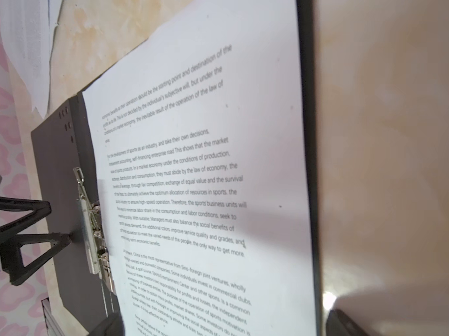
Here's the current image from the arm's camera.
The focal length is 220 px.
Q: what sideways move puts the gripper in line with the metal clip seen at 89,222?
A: Left 5.2 inches.
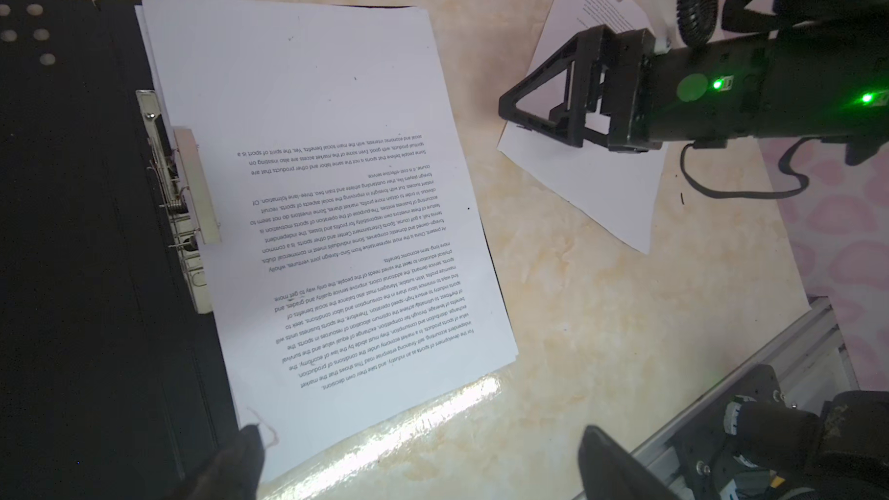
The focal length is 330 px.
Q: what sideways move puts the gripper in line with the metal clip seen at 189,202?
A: Left 5.7 inches.
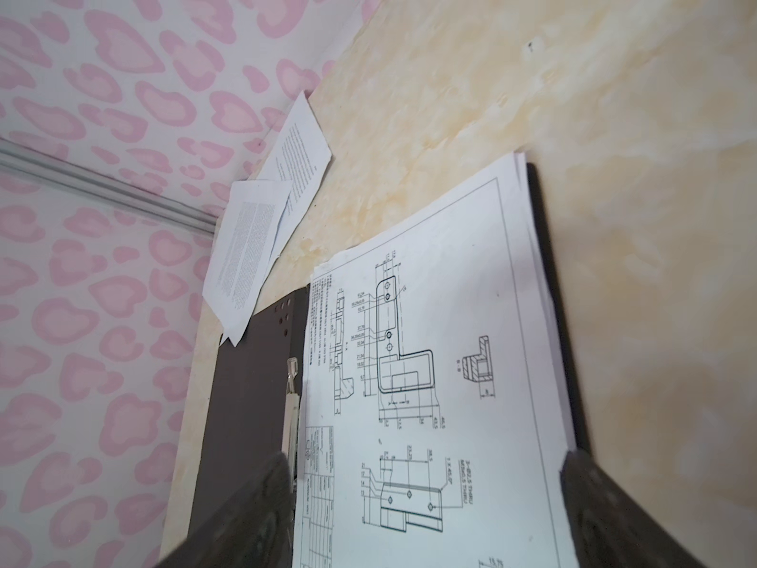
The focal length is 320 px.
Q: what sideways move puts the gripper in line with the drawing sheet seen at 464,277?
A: Right 1.0 inches.
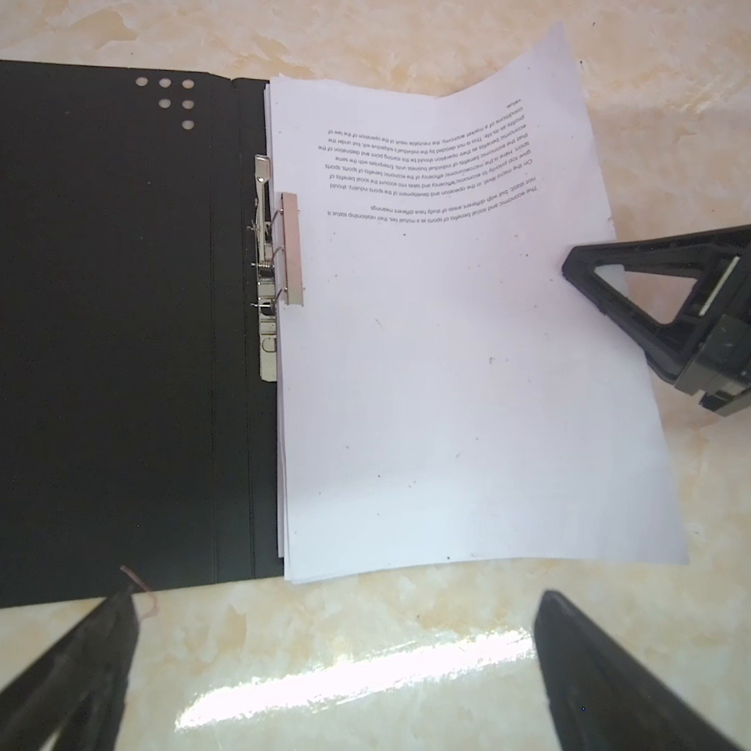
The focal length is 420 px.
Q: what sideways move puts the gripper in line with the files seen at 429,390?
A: Right 2.5 inches.
